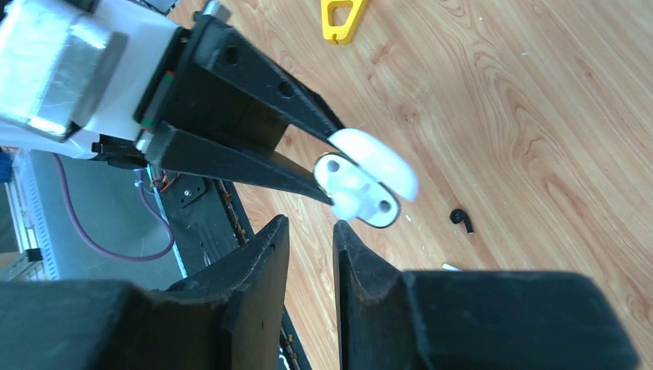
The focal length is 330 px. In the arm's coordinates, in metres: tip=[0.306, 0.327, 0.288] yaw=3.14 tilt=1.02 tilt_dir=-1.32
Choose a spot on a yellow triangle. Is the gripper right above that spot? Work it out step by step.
Yellow triangle: at (339, 34)
Where the gripper would land: (409, 216)
Offset right in the picture ≈ -0.078 m
Offset up in the picture ≈ 0.238 m
Picture right, in the arm's axes = (cos(yaw), sin(yaw)) = (cos(3.14), sin(3.14)) = (-1.000, 0.002)
Picture up, in the arm's axes = (-sin(yaw), cos(yaw)) = (-0.002, -1.000)
Move = offset right * picture right + offset up * picture up = -0.078 * (-1.000, 0.002) + 0.238 * (-0.002, -1.000) = (0.078, -0.238) m
Goal = tip + move = (0.306, 0.327) + (0.078, -0.238) = (0.384, 0.089) m
Length of the move = sqrt(0.078^2 + (-0.238)^2) = 0.250 m
Lined up (within 0.02 m)? 0.250 >= 0.02, so no
